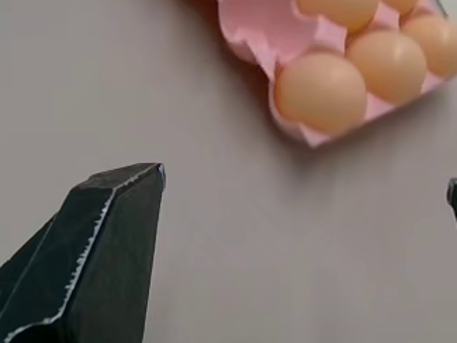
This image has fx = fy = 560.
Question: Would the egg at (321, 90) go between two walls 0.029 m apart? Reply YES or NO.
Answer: NO

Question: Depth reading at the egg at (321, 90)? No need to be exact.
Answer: about 0.24 m

